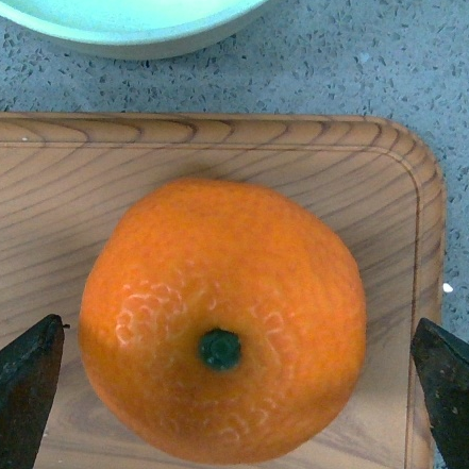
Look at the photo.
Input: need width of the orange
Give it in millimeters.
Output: 64 mm
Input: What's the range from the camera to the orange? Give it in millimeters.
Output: 84 mm
